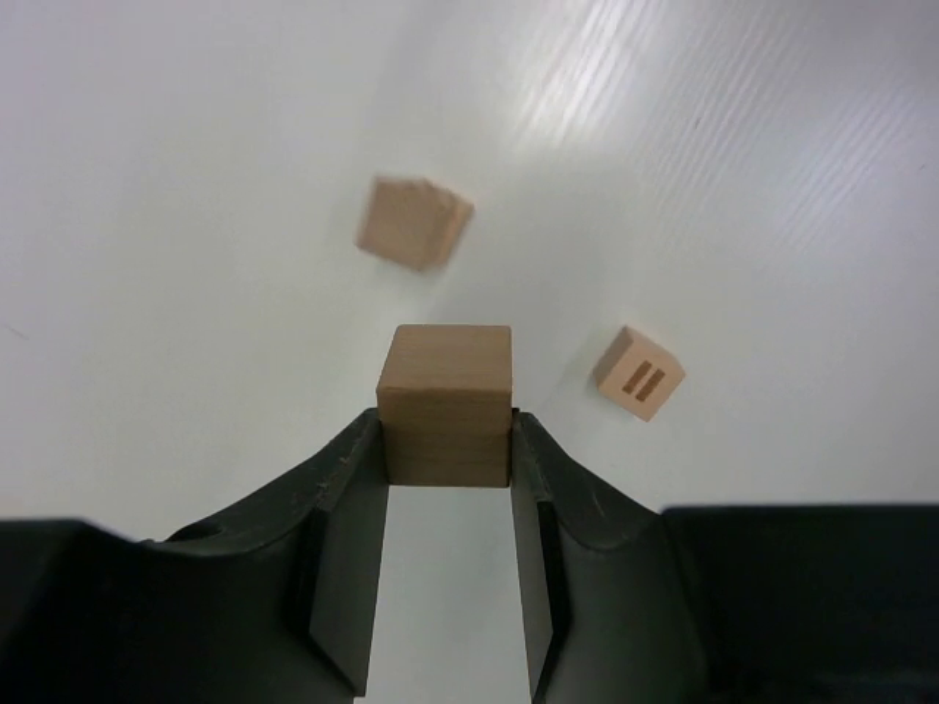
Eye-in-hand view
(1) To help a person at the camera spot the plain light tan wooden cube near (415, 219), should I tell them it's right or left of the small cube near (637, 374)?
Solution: left
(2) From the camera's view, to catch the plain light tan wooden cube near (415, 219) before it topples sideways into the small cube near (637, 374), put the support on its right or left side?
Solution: right
